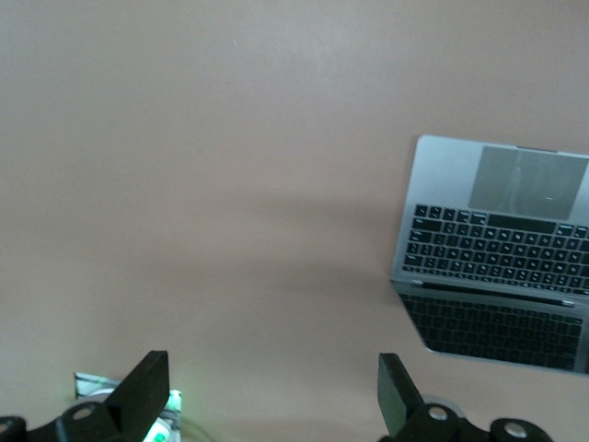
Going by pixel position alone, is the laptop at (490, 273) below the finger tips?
No.
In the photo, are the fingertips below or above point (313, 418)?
In the photo, the fingertips are above point (313, 418).
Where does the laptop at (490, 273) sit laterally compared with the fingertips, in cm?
28.7 centimeters right.
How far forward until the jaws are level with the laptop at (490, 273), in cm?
Roughly 34.3 centimeters ahead of the tips.
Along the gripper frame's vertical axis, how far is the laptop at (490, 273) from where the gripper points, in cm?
Go 3.8 centimeters down.
